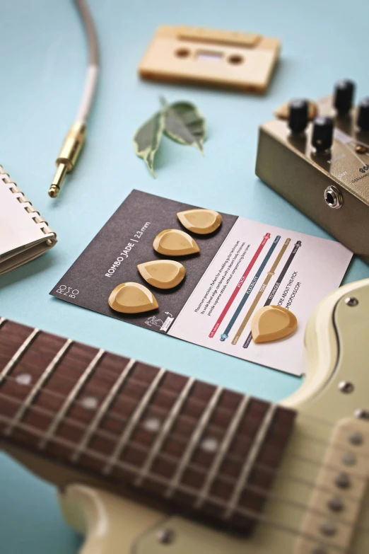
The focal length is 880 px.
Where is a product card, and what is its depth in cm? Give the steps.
Location: (211, 277)
Opposite edges: (78, 258), (332, 290)
Size in pixels = √((332 - 78)² + (290 - 258)²) = 256 px
Real size ≈ 14.5 cm
Depth = focal length · real size / size in pixels = 880 · 14.5 / 256 = 49.8 cm
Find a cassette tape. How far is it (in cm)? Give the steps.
Location: (211, 58)
Opposite edges: (144, 55), (276, 62)
Size in pixels = √((276 - 144)² + (62 - 55)²) = 132 px
Real size ≈ 9.4 cm
Depth = focal length · real size / size in pixels = 880 · 9.4 / 132 = 62.7 cm
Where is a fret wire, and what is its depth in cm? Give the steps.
Location: (223, 451)
Opposite edges: (197, 506), (248, 396)
Size in pixels = √((248 - 197)² + (506 - 396)²) = 121 px
Real size ≈ 5.3 cm
Depth = focal length · real size / size in pixels = 880 · 5.3 / 121 = 38.5 cm
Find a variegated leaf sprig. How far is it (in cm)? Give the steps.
Location: (172, 127)
Opposite edges: (134, 148), (201, 114)
Size in pixels = √((201 - 134)² + (148 - 114)²) = 75 px
Real size ≈ 5.0 cm
Depth = focal length · real size / size in pixels = 880 · 5.0 / 75 = 58.7 cm
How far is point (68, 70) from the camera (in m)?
0.635
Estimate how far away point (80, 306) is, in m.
0.490
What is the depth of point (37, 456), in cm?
38.8
